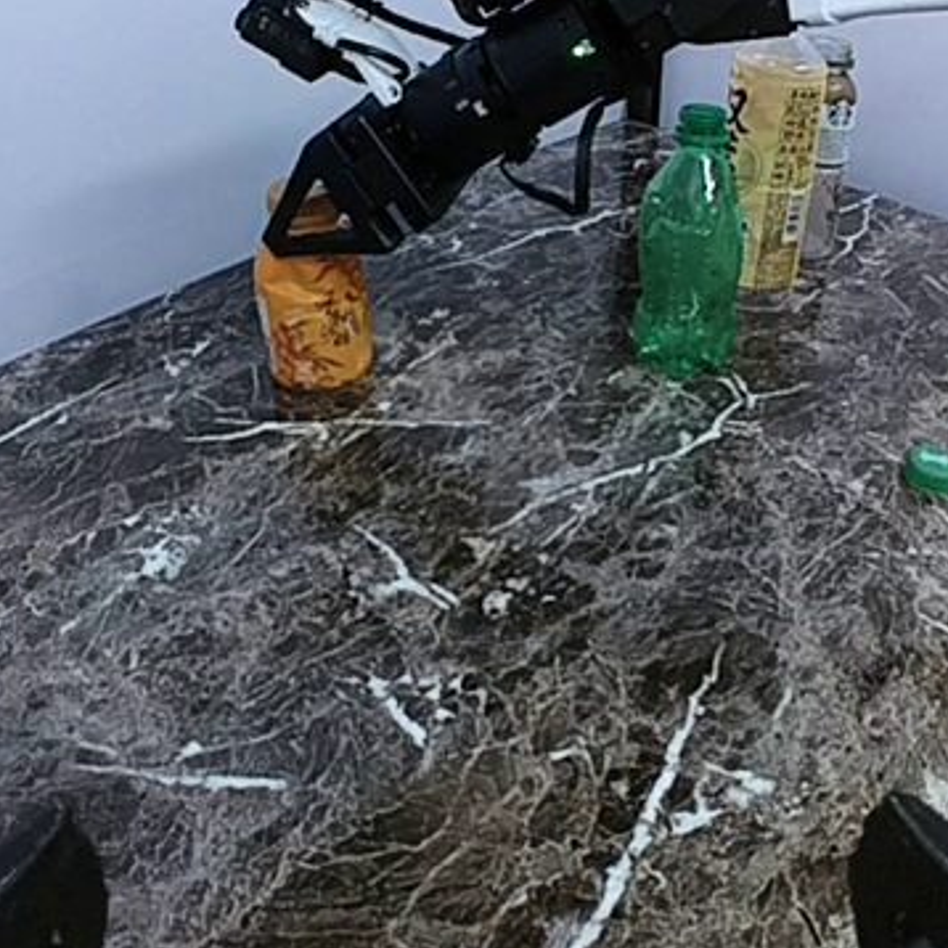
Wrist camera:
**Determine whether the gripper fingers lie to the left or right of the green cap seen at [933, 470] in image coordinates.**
left

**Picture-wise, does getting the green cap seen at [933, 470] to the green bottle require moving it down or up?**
up

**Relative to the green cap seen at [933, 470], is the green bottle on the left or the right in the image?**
left

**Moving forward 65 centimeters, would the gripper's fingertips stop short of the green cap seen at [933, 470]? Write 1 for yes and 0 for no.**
0

